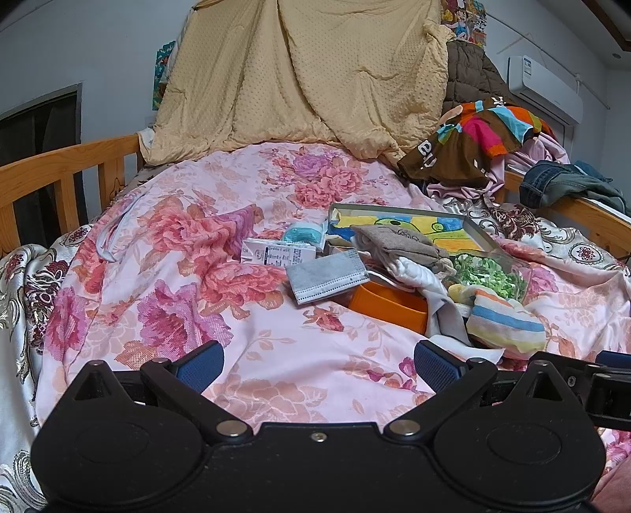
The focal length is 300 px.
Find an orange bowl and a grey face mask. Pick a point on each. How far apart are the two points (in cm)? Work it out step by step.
Orange bowl: at (373, 300), depth ≈ 32.4 cm
Grey face mask: at (325, 276), depth ≈ 33.8 cm
Offset in the image plane ≈ 5.9 cm
Depth offset = 33.8 − 32.4 = 1.4 cm
Straight-line distance = √(offset in the image plane² + depth offset²) = √(5.9² + 1.4²) = 6.1 cm
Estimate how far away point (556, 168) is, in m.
0.571
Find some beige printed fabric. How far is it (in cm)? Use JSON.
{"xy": [353, 73], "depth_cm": 111.2}
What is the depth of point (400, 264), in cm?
33.4
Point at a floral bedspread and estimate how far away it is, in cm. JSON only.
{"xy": [176, 287], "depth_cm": 29.6}
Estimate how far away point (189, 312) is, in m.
0.271
